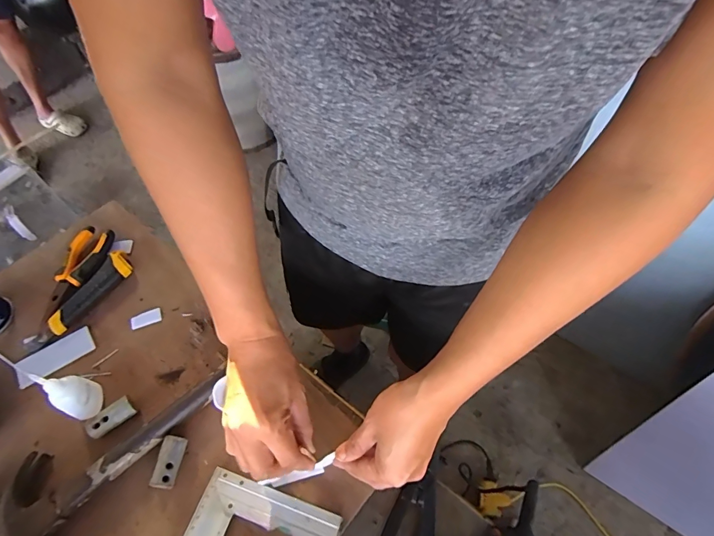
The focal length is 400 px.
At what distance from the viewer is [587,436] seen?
3.671 ft

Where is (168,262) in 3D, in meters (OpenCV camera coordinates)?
(-0.284, -0.008, 0.600)

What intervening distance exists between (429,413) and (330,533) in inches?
7.00

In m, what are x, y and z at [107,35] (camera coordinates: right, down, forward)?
(-0.163, -0.152, 0.260)

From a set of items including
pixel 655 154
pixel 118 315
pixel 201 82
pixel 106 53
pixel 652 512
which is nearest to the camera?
pixel 655 154

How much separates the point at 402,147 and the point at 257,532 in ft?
1.353

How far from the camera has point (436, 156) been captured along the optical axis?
0.256 m

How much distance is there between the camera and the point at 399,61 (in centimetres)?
21.7

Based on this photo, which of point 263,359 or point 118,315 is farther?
point 118,315

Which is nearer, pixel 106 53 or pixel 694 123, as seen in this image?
pixel 694 123

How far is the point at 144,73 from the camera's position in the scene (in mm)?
277

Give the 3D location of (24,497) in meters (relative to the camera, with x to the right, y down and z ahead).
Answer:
(-0.344, 0.237, 0.412)

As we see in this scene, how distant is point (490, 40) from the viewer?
7.87 inches

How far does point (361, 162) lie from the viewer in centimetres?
28.4

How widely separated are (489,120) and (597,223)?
11.9 cm

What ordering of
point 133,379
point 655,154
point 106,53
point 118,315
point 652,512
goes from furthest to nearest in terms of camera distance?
point 652,512
point 118,315
point 133,379
point 106,53
point 655,154

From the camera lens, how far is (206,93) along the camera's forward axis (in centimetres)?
31.3

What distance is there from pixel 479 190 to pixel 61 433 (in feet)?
1.754

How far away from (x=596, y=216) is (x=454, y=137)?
0.406 feet

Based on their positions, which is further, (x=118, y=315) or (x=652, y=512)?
(x=652, y=512)

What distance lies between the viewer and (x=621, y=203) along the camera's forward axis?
268 mm

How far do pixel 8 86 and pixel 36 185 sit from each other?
1613 mm

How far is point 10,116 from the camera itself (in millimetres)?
1782
